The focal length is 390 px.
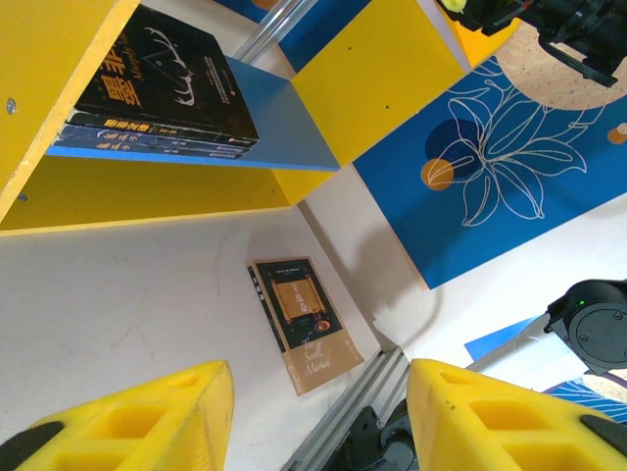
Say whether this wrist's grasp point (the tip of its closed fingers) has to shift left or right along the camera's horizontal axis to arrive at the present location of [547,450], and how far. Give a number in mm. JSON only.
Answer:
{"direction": "right", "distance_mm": 33}

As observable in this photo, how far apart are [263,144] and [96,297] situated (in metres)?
0.278

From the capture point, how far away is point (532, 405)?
0.067 m

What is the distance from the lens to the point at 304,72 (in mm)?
721

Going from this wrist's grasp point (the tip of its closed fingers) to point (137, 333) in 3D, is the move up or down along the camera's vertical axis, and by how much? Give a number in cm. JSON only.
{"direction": "down", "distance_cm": 7.1}

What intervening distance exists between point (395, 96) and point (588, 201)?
0.363 metres

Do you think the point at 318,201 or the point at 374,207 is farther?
the point at 318,201

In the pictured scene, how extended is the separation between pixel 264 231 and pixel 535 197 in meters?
0.477

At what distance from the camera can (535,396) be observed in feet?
0.228

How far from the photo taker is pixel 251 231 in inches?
25.60

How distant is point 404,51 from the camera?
617mm

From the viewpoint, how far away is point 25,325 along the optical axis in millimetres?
340

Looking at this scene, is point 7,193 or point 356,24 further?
point 356,24

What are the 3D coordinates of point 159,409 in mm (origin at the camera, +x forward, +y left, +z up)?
(70, 28, -32)

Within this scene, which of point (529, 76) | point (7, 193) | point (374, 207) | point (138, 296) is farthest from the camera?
point (374, 207)

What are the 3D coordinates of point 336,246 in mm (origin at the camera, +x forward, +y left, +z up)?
(868, -50, -27)

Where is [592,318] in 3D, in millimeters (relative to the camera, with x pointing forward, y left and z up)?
(347, -253, -76)

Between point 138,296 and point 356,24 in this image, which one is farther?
point 356,24

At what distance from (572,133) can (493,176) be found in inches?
5.30

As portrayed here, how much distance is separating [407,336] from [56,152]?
2.346ft

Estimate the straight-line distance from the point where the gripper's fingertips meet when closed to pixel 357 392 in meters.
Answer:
0.604

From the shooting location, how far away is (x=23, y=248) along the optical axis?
0.371 meters

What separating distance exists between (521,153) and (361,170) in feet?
0.987

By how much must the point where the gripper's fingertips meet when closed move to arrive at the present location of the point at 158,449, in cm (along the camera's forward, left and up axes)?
(-3.7, 2.5, 0.3)

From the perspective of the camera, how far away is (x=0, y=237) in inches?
14.21

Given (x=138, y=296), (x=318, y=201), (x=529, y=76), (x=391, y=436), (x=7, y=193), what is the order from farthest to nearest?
(x=318, y=201) → (x=529, y=76) → (x=391, y=436) → (x=138, y=296) → (x=7, y=193)

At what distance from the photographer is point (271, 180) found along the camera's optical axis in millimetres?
763
